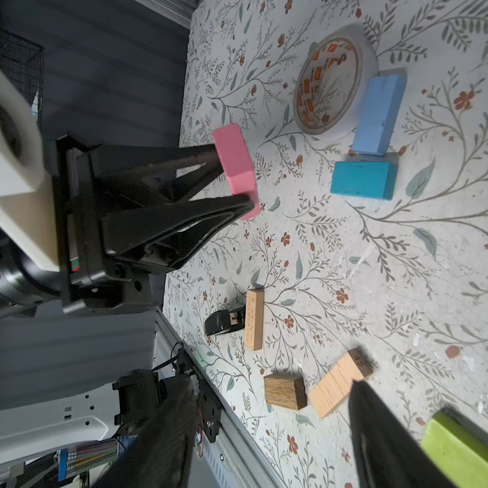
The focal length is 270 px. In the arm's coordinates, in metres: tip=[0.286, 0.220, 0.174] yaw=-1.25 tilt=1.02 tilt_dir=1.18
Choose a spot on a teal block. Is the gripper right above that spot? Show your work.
Teal block: pixel (362, 178)
Spot straight below the gripper: (456, 335)
Error right in the picture ≈ -0.061 m
Error up in the picture ≈ 0.121 m
Picture right, in the arm's axes = (cos(yaw), sin(yaw)) = (cos(-1.25), sin(-1.25)) = (0.315, -0.949)
Picture up, in the arm's axes = (-sin(yaw), cos(yaw)) = (0.949, 0.315)
Move = error right · picture right + error up · picture up = -0.061 · (0.315, -0.949) + 0.121 · (0.949, 0.315) = (0.096, 0.096) m
Target = tip + move = (0.286, 0.220) + (0.096, 0.096) = (0.382, 0.316) m
Distance to move = √(0.096² + 0.096²) = 0.136 m
Lined up (within 0.02 m)? 0.136 ≥ 0.02, so no
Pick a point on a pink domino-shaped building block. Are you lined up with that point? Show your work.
Pink domino-shaped building block: pixel (229, 139)
Spot straight below the gripper: (456, 335)
Error right in the picture ≈ -0.040 m
Error up in the picture ≈ 0.102 m
Picture right, in the arm's axes = (cos(yaw), sin(yaw)) = (cos(-1.25), sin(-1.25)) = (0.315, -0.949)
Picture up, in the arm's axes = (-sin(yaw), cos(yaw)) = (0.949, 0.315)
Move = error right · picture right + error up · picture up = -0.040 · (0.315, -0.949) + 0.102 · (0.949, 0.315) = (0.084, 0.070) m
Target = tip + move = (0.286, 0.220) + (0.084, 0.070) = (0.370, 0.290) m
Distance to move = √(0.084² + 0.070²) = 0.109 m
Lined up (within 0.02 m)? 0.109 ≥ 0.02, so no
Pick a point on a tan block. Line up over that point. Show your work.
Tan block: pixel (256, 297)
Spot straight below the gripper: (456, 335)
Error right in the picture ≈ -0.236 m
Error up in the picture ≈ 0.012 m
Picture right, in the arm's axes = (cos(yaw), sin(yaw)) = (cos(-1.25), sin(-1.25)) = (0.315, -0.949)
Picture up, in the arm's axes = (-sin(yaw), cos(yaw)) = (0.949, 0.315)
Move = error right · picture right + error up · picture up = -0.236 · (0.315, -0.949) + 0.012 · (0.949, 0.315) = (-0.063, 0.228) m
Target = tip + move = (0.286, 0.220) + (-0.063, 0.228) = (0.223, 0.448) m
Distance to move = √((-0.063)² + 0.228²) = 0.237 m
Lined up already (within 0.02 m)? 0.237 ≥ 0.02, so no
